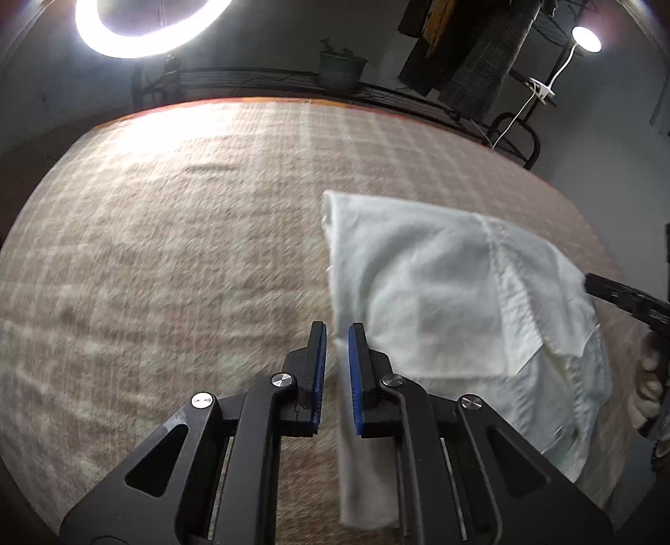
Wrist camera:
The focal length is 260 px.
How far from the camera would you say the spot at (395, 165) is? ~25.5 centimeters
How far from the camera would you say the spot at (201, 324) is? ~12.7 centimeters
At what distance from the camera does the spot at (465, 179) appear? ~28.2 centimeters
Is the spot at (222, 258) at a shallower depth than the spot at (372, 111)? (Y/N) Y
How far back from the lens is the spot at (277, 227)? ~17.5 centimeters
